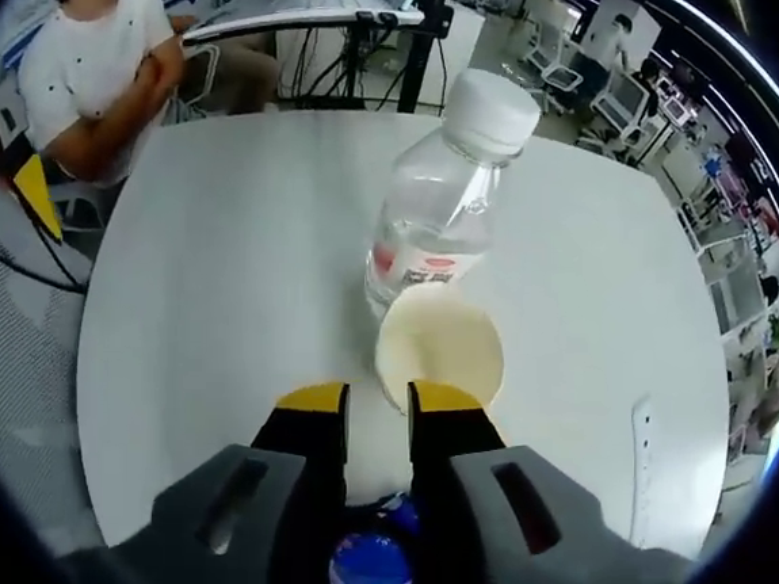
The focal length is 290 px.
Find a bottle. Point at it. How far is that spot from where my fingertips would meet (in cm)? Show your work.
Where the fingertips would meet: at (395, 370), depth: about 12.8 cm
Bottle: at (431, 236), depth: about 11.7 cm
Forward = object depth - fingertip depth = 11.7 - 12.8 = -1.1 cm
Right of the fingertips: about 1.4 cm
Down from the fingertips: about -6.3 cm
Total distance = sqrt(forward^2 + right^2 + down^2) = sqrt((-1.1)^2 + 1.4^2 + (-6.3)^2) = 6.5 cm
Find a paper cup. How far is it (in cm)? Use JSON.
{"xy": [436, 338], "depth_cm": 13.7}
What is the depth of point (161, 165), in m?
0.266
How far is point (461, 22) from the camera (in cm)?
118.7
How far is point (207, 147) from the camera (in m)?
0.288
